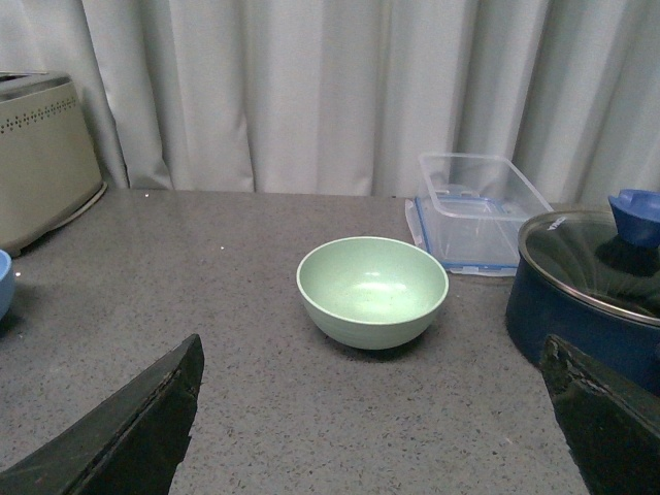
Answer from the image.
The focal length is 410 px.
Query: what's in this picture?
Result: a pale green bowl sits on a speckled grey-brown surface between two dark gripper fingers, with a dark blue lidded pot, a clear plastic container, a beige object with small holes and part of a blue item around it, and a light curtain behind.
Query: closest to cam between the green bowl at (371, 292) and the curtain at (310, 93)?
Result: green bowl
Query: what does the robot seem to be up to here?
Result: it might be about to reach for the bowl, but nothing is held yet so the exact task isn't clear.
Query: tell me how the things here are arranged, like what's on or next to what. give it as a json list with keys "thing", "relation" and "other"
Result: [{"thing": "pale green bowl", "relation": "on", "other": "speckled surface"}, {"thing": "glass lid", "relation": "on", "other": "dark blue pot"}, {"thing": "clear plastic container", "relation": "next to", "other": "dark blue pot"}]
